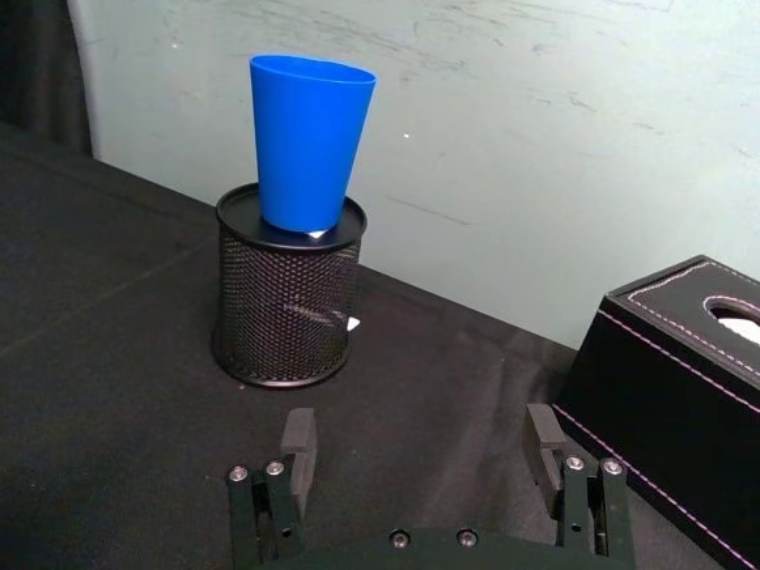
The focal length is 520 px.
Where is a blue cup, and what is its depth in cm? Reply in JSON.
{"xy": [309, 102], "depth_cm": 23.3}
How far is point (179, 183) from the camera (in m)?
0.890
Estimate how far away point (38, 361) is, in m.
0.290
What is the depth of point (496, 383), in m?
0.341
